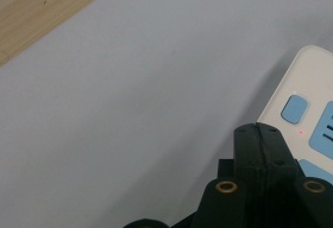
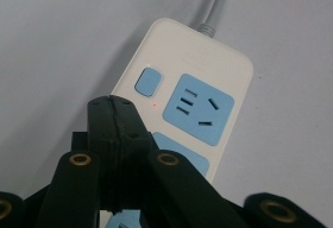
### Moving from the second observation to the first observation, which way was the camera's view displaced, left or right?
Left.

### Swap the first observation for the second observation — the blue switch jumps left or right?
Left.

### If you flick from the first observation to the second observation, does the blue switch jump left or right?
Left.

